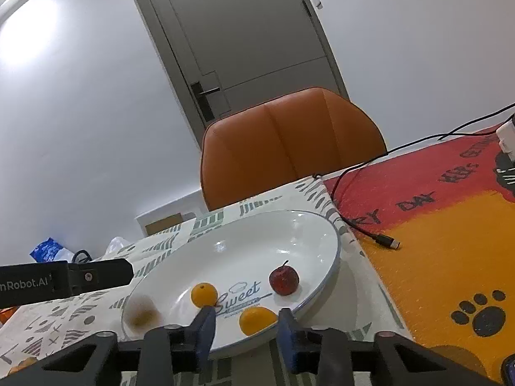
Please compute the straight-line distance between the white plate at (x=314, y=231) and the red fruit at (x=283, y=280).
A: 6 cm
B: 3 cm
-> A
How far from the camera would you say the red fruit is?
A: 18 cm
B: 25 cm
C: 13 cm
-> B
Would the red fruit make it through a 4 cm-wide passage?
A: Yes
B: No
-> A
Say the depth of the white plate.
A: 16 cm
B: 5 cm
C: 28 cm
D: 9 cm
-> C
